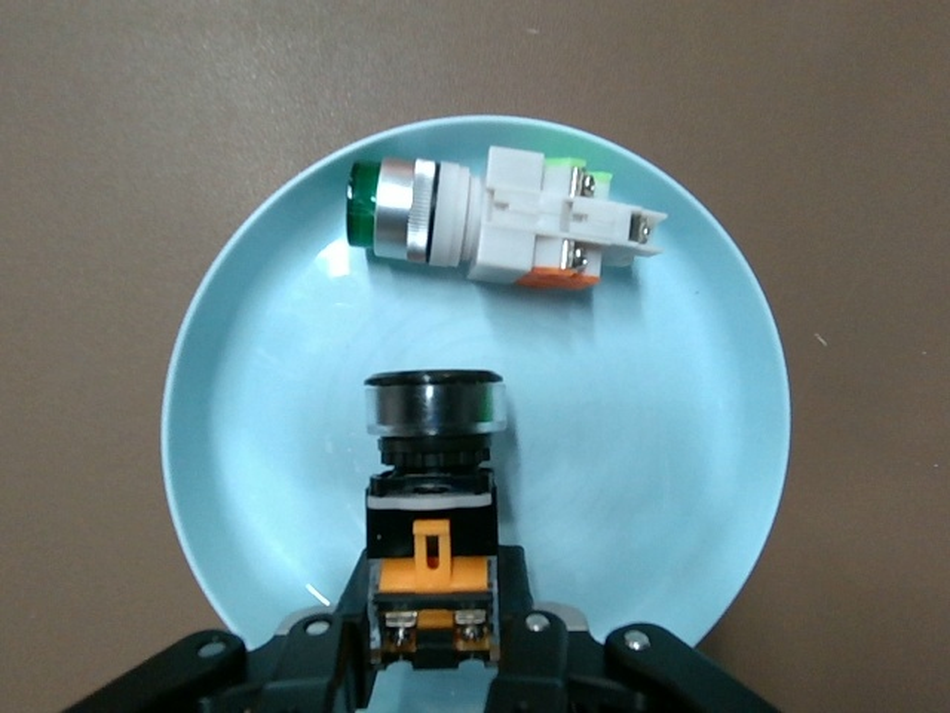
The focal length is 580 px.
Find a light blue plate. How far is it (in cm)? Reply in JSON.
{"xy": [652, 444], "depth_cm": 18.6}
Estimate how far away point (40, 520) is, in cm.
16.8
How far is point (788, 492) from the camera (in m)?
0.20
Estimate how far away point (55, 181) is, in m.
0.16
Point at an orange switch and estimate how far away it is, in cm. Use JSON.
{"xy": [434, 489], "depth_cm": 13.1}
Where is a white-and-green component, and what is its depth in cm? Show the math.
Position in the image: (489, 226)
Edge pixels: (348, 197), (651, 233)
Size in pixels = sqrt((651 - 348)**2 + (233 - 197)**2) = 305 px
Real size ~ 8.0 cm
Distance from the camera = focal length * real size / size in pixels = 580 * 8.0 / 305 = 15.2 cm
